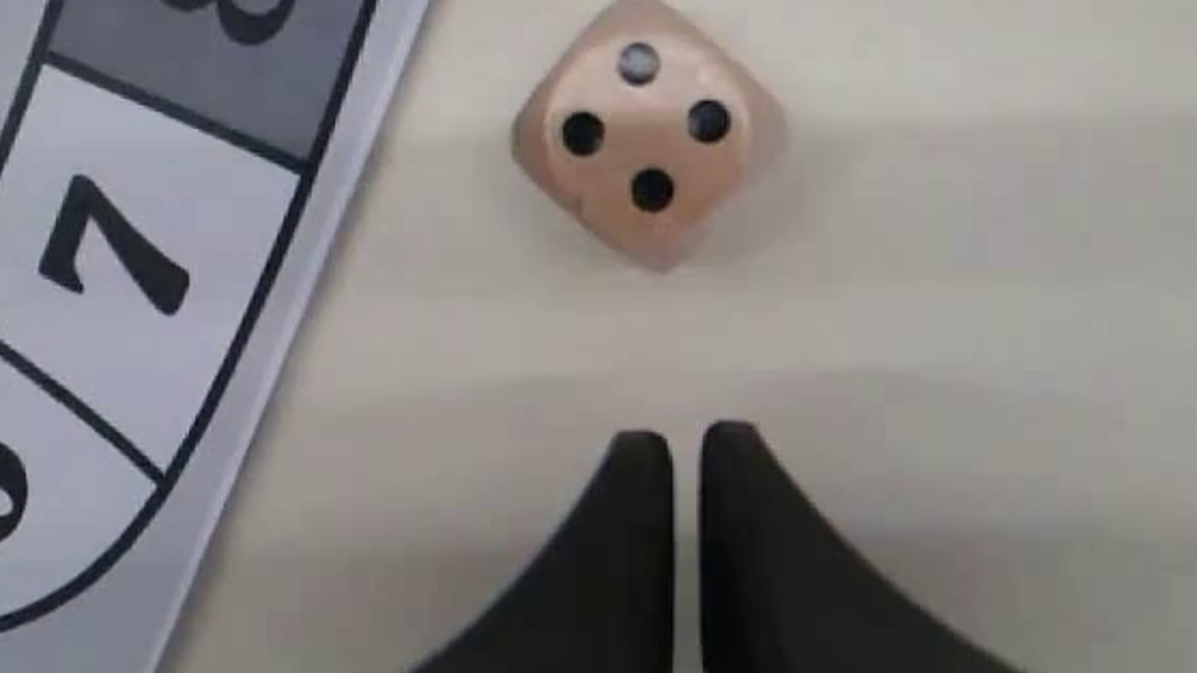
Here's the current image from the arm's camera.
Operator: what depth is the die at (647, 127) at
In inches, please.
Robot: about 5.3 inches
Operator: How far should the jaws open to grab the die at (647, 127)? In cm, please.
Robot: about 2.8 centimeters
